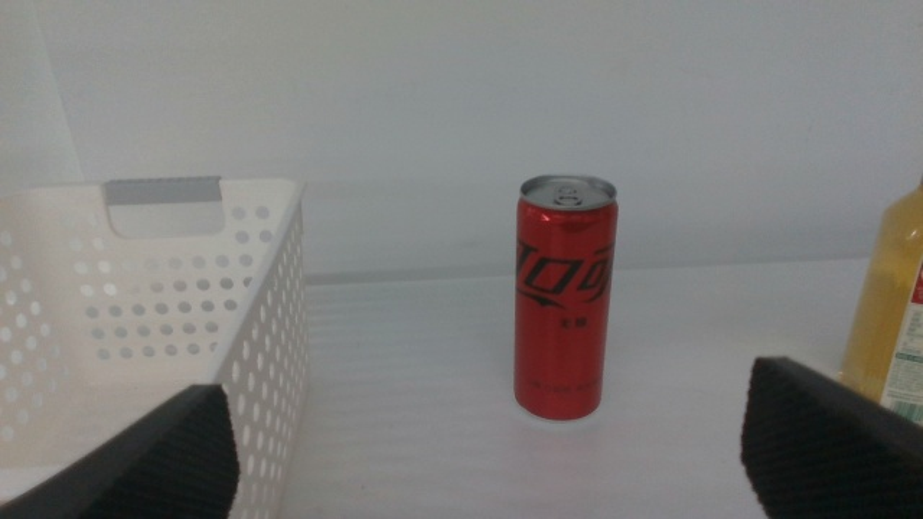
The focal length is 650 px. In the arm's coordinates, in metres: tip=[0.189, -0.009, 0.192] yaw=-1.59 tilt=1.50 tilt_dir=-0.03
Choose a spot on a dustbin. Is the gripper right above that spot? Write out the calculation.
Dustbin: pixel (144, 332)
Spot straight below the gripper: below the picture
Error right in the picture ≈ -0.207 m
Error up in the picture ≈ 0.274 m
Picture right, in the arm's axes = (cos(yaw), sin(yaw)) = (cos(-1.59), sin(-1.59)) = (-0.019, -1.000)
Picture up, in the arm's axes = (-sin(yaw), cos(yaw)) = (1.000, -0.019)
Move = error right · picture right + error up · picture up = -0.207 · (-0.019, -1.000) + 0.274 · (1.000, -0.019) = (0.278, 0.202) m
New position = tip + move = (0.189, -0.009) + (0.278, 0.202) = (0.467, 0.193) m
Distance to move = √(0.278² + 0.202²) = 0.344 m
Lined up (within 0.02 m)? 0.344 ≥ 0.02, so no
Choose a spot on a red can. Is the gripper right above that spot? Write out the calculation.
Red can: pixel (567, 294)
Spot straight below the gripper: below the picture
Error right in the picture ≈ 0.056 m
Error up in the picture ≈ 0.216 m
Picture right, in the arm's axes = (cos(yaw), sin(yaw)) = (cos(-1.59), sin(-1.59)) = (-0.019, -1.000)
Picture up, in the arm's axes = (-sin(yaw), cos(yaw)) = (1.000, -0.019)
Move = error right · picture right + error up · picture up = 0.056 · (-0.019, -1.000) + 0.216 · (1.000, -0.019) = (0.215, -0.060) m
New position = tip + move = (0.189, -0.009) + (0.215, -0.060) = (0.404, -0.069) m
Distance to move = √(0.215² + (-0.060)²) = 0.223 m
Lined up (within 0.02 m)? 0.223 ≥ 0.02, so no
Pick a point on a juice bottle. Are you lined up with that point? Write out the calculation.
Juice bottle: pixel (893, 312)
Spot straight below the gripper: below the picture
Error right in the picture ≈ 0.240 m
Error up in the picture ≈ 0.219 m
Picture right, in the arm's axes = (cos(yaw), sin(yaw)) = (cos(-1.59), sin(-1.59)) = (-0.019, -1.000)
Picture up, in the arm's axes = (-sin(yaw), cos(yaw)) = (1.000, -0.019)
Move = error right · picture right + error up · picture up = 0.240 · (-0.019, -1.000) + 0.219 · (1.000, -0.019) = (0.214, -0.244) m
New position = tip + move = (0.189, -0.009) + (0.214, -0.244) = (0.403, -0.253) m
Distance to move = √(0.214² + (-0.244)²) = 0.325 m
Lined up (within 0.02 m)? 0.325 ≥ 0.02, so no
